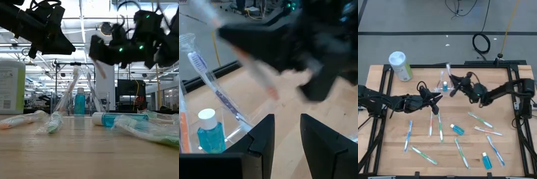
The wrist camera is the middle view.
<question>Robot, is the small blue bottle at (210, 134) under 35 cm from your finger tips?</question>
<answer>Yes.</answer>
